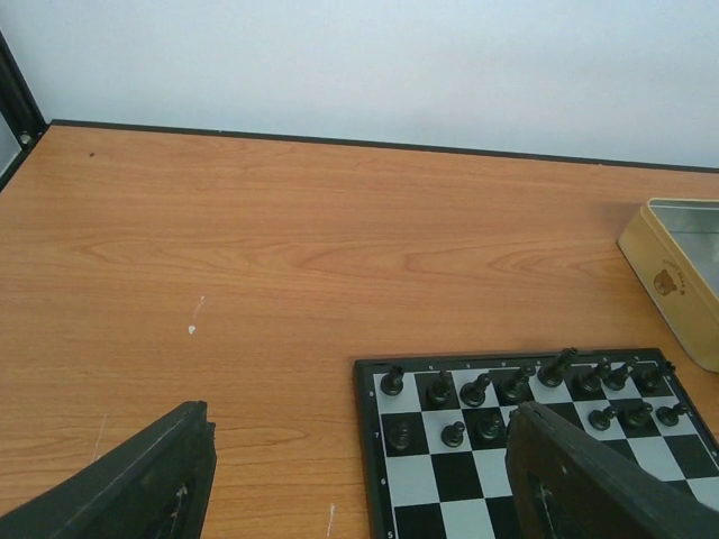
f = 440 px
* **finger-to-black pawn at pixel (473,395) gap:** 10in
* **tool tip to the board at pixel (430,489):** 9in
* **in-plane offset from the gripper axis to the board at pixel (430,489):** 2in right, 7in down
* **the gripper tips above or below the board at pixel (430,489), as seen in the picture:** above
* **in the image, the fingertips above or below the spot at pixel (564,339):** below
